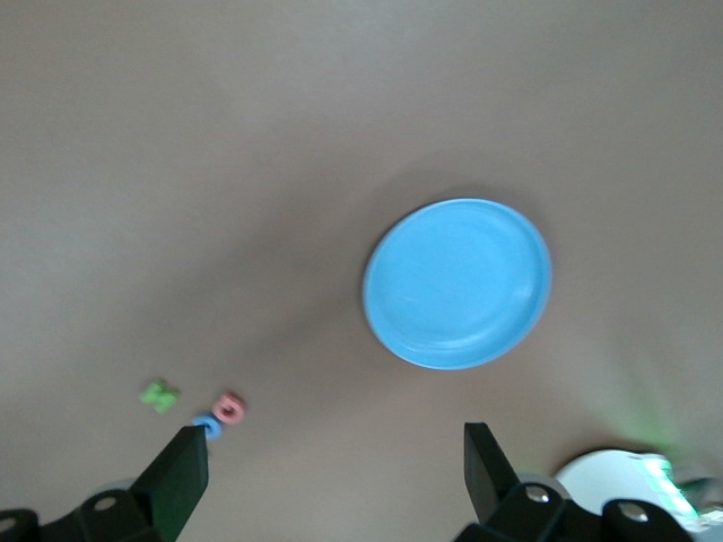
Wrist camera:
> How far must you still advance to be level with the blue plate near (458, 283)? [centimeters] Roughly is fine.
Approximately 32 centimeters.
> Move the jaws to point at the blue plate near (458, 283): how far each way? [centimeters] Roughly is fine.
Right: 12 centimeters, up: 1 centimeter.
